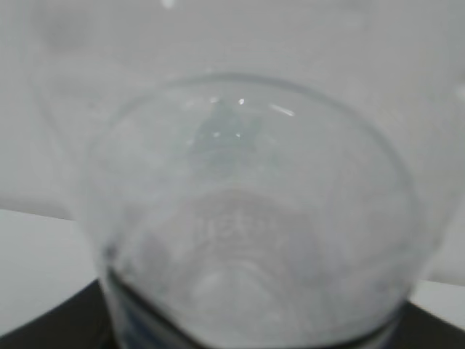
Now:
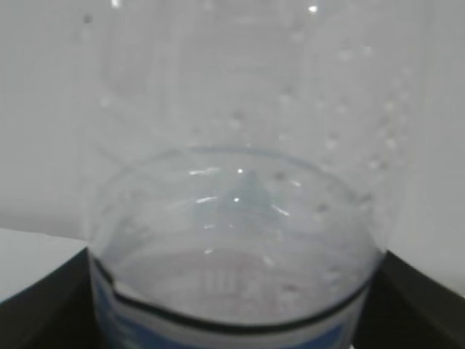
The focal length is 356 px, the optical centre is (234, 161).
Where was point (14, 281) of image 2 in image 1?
[93, 262]
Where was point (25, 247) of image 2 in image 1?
[95, 240]
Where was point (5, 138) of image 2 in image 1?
[83, 166]
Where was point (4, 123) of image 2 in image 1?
[84, 156]
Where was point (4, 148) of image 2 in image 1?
[82, 172]
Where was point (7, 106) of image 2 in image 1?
[87, 146]
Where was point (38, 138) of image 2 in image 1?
[106, 166]
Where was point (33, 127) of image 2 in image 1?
[103, 159]
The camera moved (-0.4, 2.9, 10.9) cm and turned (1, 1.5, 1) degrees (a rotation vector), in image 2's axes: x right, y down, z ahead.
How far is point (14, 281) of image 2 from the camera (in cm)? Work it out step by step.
In image 1: (93, 262)
Lens distortion: small
With the camera's turn undone = (93, 262) rotated by (-1, -1.5, -1) degrees = (83, 272)
Parallax in x = 83 − 14 = 69 px
Pixels from centre = 83 − 234 = -151 px
Depth = (focal length × move right − pixels from centre × move ahead) ÷ parallax = (356 × (-0.4) − (-151) × 10.9) ÷ 69 = (-142.4 − (-1645.9)) ÷ 69 = 1503.5 ÷ 69 = 21.8 cm
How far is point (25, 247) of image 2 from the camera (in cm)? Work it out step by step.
In image 1: (95, 240)
Lens distortion: small
With the camera's turn undone = (95, 240) rotated by (-1, -1.5, -1) degrees = (85, 250)
Parallax in x = 85 − 25 = 60 px
Pixels from centre = 85 − 234 = -149 px
Depth = (focal length × move right − pixels from centre × move ahead) ÷ parallax = (356 × (-0.4) − (-149) × 10.9) ÷ 60 = (-142.4 − (-1624.1)) ÷ 60 = 1481.7 ÷ 60 = 24.7 cm
